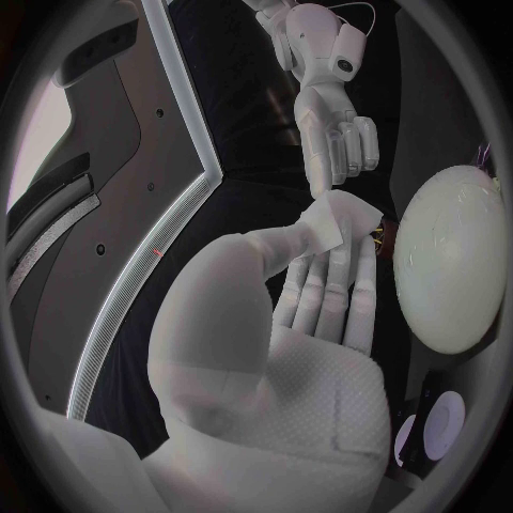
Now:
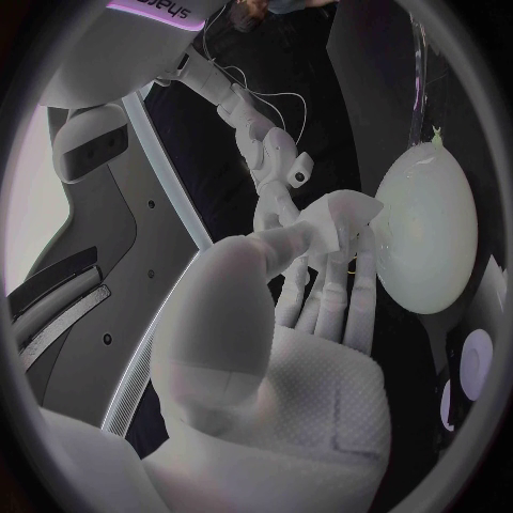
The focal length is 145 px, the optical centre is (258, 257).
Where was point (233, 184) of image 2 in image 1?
[254, 110]
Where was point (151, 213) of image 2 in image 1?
[158, 122]
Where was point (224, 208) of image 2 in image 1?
[239, 134]
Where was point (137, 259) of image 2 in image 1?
[137, 169]
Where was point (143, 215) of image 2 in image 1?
[150, 123]
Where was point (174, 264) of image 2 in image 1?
[176, 180]
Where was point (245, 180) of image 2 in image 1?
[267, 110]
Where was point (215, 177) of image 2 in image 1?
[235, 98]
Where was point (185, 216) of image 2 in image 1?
[195, 132]
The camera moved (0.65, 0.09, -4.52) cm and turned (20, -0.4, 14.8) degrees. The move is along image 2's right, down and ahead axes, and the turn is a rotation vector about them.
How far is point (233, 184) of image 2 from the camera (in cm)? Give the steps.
Same point in image 1: (254, 110)
Lens distortion: too large to triangulate
Depth ≈ 128.0 cm
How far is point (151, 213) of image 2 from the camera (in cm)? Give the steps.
Same point in image 1: (158, 122)
Lens distortion: too large to triangulate
Depth ≈ 115.4 cm
